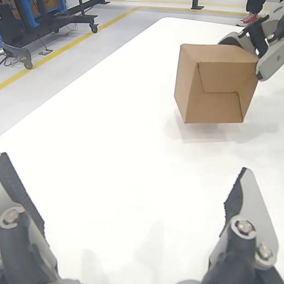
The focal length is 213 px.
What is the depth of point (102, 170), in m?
0.291
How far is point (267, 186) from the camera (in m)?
0.260
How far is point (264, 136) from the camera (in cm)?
31.7
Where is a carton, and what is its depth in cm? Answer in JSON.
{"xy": [215, 87], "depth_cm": 25.7}
